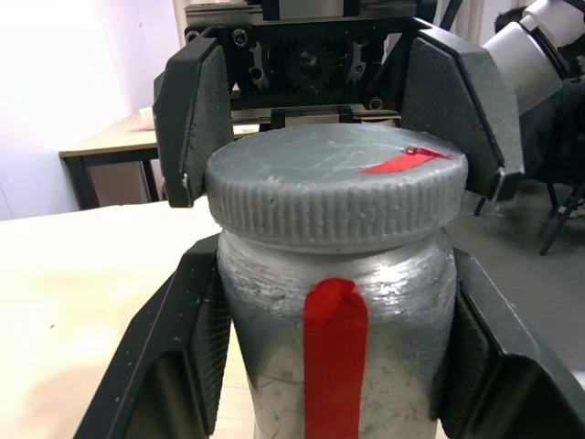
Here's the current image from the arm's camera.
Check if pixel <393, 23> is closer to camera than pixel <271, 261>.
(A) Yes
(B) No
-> (B) No
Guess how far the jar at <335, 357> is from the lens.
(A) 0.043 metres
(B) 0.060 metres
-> (B) 0.060 metres
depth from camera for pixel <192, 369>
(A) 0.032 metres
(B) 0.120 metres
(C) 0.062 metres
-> (C) 0.062 metres
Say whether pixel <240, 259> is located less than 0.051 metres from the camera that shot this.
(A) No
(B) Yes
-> (A) No
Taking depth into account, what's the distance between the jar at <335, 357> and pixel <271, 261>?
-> 0.019 metres
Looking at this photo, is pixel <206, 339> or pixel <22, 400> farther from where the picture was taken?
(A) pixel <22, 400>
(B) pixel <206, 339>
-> (A) pixel <22, 400>
